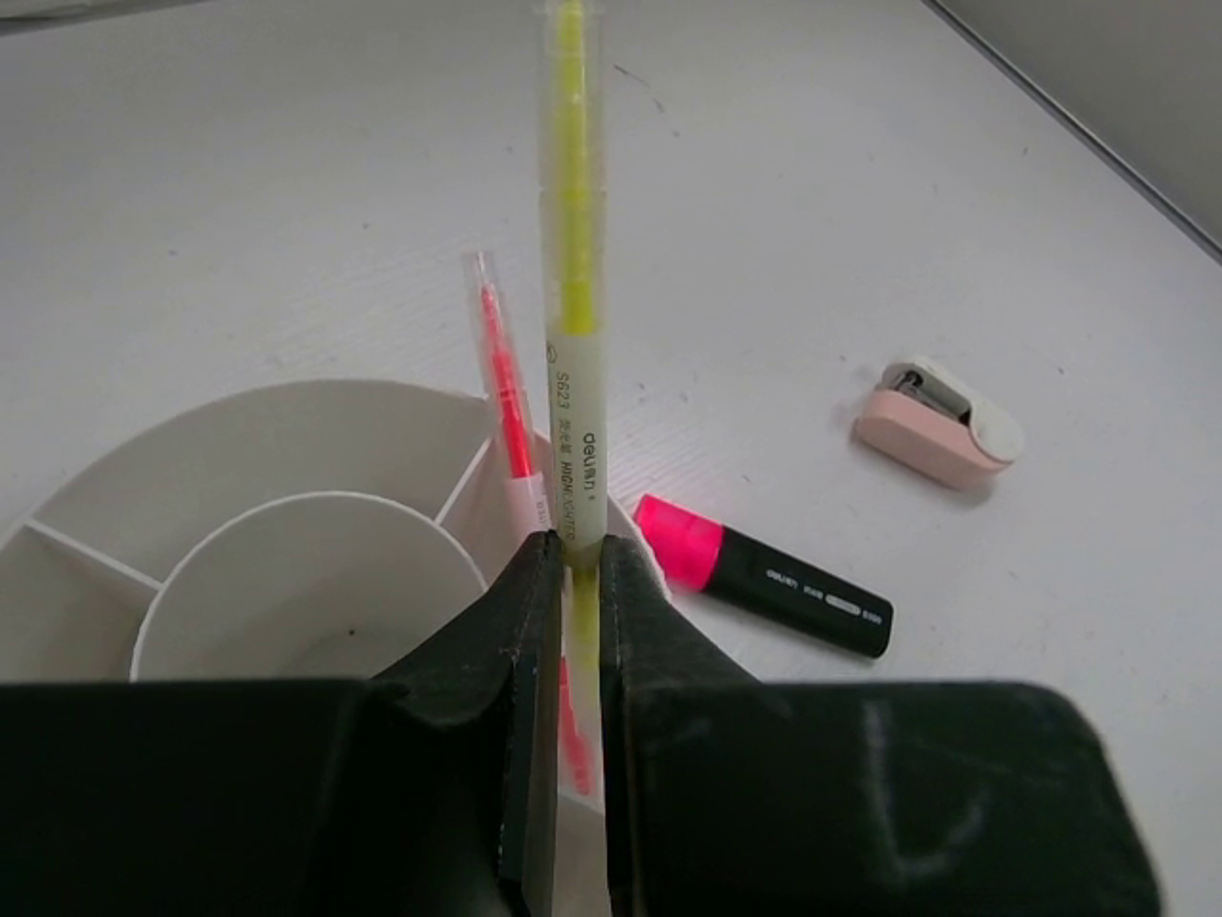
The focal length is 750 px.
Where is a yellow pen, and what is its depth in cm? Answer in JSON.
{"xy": [571, 289], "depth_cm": 11.3}
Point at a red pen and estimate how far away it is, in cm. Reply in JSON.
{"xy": [505, 394], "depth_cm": 17.8}
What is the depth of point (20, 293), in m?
0.275
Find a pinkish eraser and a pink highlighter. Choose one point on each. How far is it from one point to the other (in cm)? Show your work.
Pinkish eraser: pixel (936, 421), depth ≈ 31.2 cm
Pink highlighter: pixel (760, 575), depth ≈ 27.2 cm
Gap in the image plane ≈ 10.1 cm
Depth gap = 31.2 - 27.2 = 4.0 cm
Distance = √(gap in the image plane² + depth gap²) = √(10.1² + 4.0²) = 10.9 cm
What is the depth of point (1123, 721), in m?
0.295
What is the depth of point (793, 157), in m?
0.410
